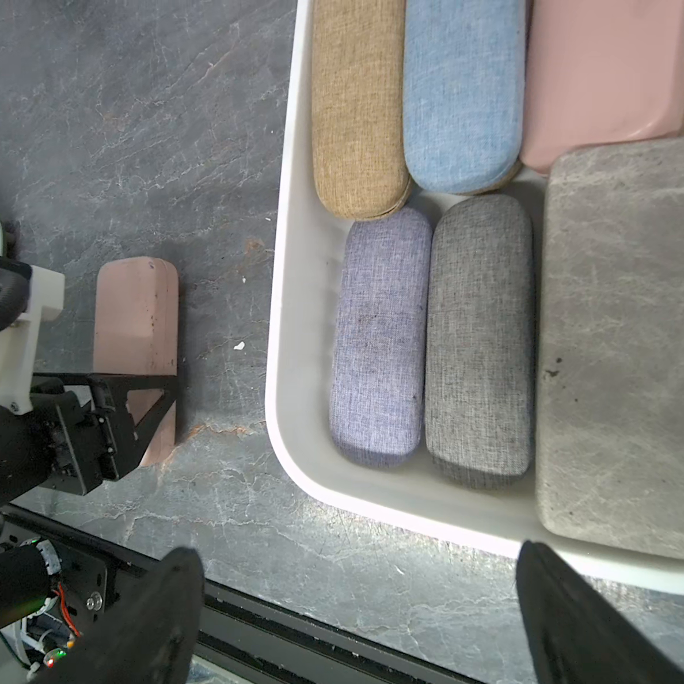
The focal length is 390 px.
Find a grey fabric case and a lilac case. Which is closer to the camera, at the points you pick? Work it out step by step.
Grey fabric case: at (478, 334), depth ≈ 21.5 cm
Lilac case: at (379, 341), depth ≈ 23.9 cm
Comparison: 21.5 < 23.9
Closer to the camera: grey fabric case
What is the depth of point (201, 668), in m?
0.324
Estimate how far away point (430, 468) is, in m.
0.237
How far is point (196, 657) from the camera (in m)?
0.327
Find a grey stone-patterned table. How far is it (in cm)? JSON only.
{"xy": [176, 120], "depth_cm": 38.1}
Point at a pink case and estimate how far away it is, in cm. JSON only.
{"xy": [602, 78], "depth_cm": 17.4}
